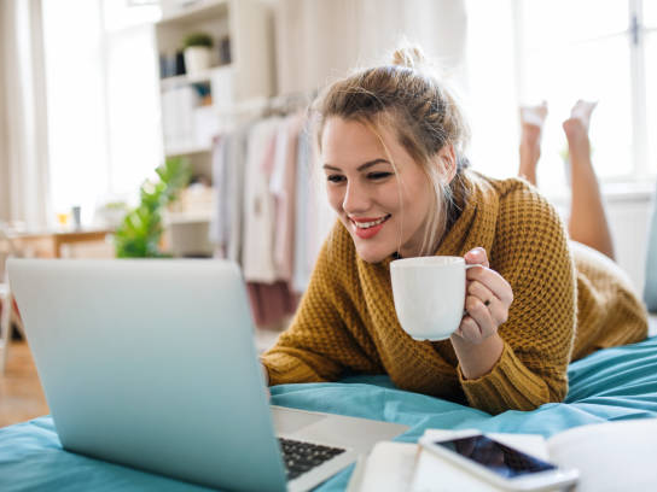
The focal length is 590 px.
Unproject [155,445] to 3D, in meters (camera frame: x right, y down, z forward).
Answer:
(-0.19, 0.22, 0.64)

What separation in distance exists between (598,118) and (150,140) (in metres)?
3.37

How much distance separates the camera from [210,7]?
3.54 m

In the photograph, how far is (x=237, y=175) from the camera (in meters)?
3.22

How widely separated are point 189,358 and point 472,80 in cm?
273

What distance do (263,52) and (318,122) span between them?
2.60 meters

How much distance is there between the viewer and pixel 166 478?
66 cm

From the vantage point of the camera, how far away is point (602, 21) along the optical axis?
112 inches

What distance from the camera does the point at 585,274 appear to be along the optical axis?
1.50 metres

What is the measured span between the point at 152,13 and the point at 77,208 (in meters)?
1.76

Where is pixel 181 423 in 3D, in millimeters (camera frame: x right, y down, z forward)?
(-148, 180, 595)

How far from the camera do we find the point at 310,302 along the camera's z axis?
1.26m

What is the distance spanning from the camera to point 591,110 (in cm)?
190

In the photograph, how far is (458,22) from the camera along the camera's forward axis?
2.88 metres

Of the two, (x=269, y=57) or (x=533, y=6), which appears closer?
(x=533, y=6)

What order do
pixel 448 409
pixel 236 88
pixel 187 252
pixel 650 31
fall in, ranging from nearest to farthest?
1. pixel 448 409
2. pixel 650 31
3. pixel 236 88
4. pixel 187 252

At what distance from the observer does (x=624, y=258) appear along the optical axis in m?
2.58

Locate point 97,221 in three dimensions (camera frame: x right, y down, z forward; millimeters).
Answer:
(-1827, -195, 4668)

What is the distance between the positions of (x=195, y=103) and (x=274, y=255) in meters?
1.23

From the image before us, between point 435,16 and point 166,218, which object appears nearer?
point 435,16

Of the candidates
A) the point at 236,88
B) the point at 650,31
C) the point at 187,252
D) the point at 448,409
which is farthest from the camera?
the point at 187,252

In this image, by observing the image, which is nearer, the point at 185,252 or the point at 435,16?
the point at 435,16

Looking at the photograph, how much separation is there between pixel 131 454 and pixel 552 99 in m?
2.89
